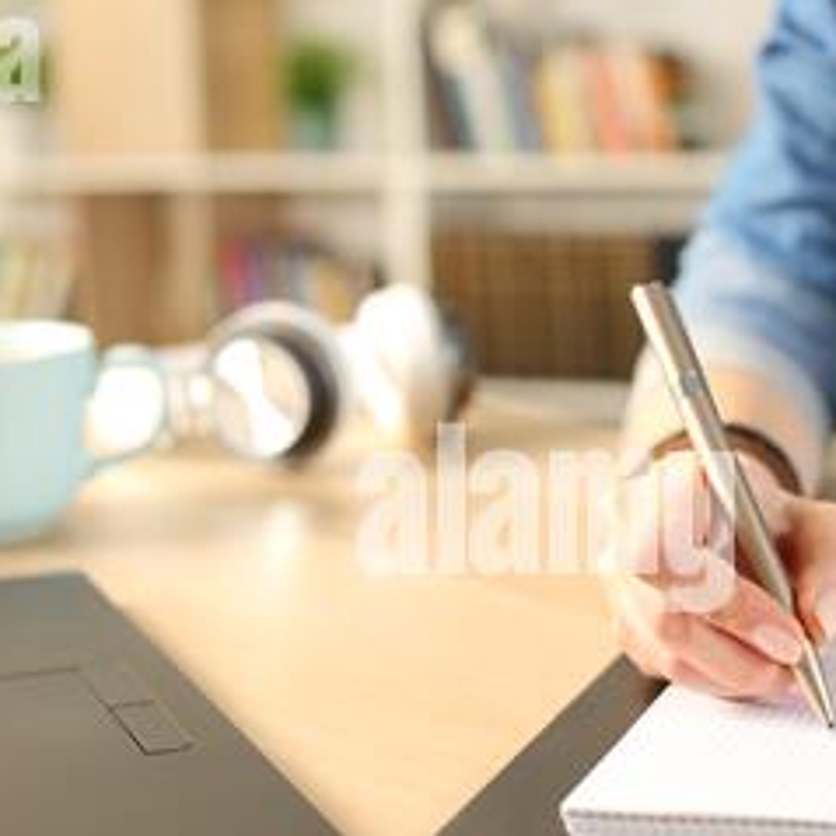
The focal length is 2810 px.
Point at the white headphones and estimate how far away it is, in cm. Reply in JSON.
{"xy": [306, 376], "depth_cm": 114.6}
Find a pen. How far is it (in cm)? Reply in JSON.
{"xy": [725, 470], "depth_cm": 82.4}
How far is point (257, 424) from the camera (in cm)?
115.7
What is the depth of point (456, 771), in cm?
79.4
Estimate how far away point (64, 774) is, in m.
0.77
